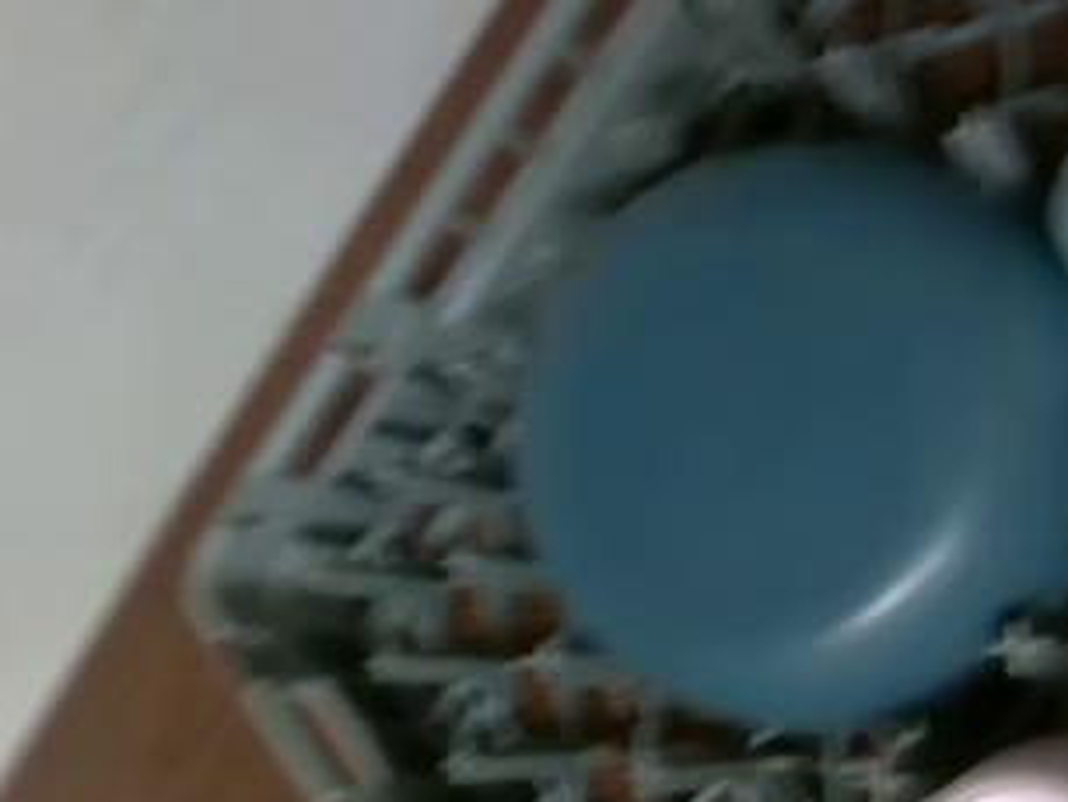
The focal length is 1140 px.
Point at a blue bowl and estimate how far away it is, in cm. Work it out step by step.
Position in the image: (821, 393)
Endpoints: (797, 725), (834, 149)
Apparent size = √((834 - 797)² + (725 - 149)²) = 577 px
True size ≈ 18.1 cm
Distance = focal length · true size / apparent size = 1140 · 18.1 / 577 = 35.8 cm
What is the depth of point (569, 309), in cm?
39.8
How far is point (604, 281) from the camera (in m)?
0.387
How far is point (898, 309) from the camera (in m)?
0.324
